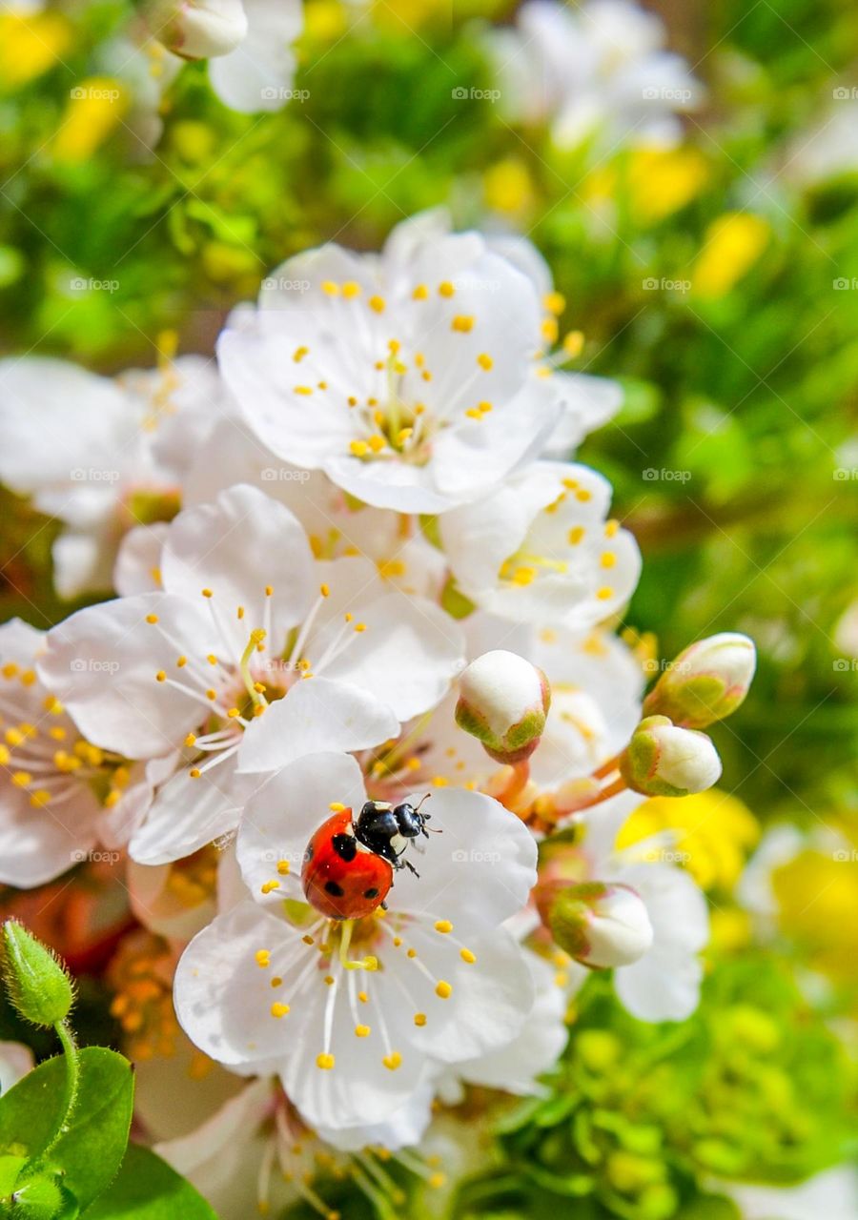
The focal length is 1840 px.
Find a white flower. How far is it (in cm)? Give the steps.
Position in the image: (243, 665)
Endpoints: (78, 720), (430, 602)
Apparent size = √((430 - 78)² + (720 - 602)²) = 371 px
Physical size ≈ 2.2 cm
Distance = focal length · physical size / apparent size = 1840 · 2.2 / 371 = 10.9 cm
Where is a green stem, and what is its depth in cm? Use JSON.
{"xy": [70, 1079], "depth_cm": 9.8}
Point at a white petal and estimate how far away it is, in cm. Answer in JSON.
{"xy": [127, 671], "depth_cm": 10.8}
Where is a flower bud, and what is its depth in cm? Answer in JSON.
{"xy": [503, 704], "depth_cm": 10.1}
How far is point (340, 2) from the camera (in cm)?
17.0
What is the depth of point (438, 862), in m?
0.104
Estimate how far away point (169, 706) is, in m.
0.108
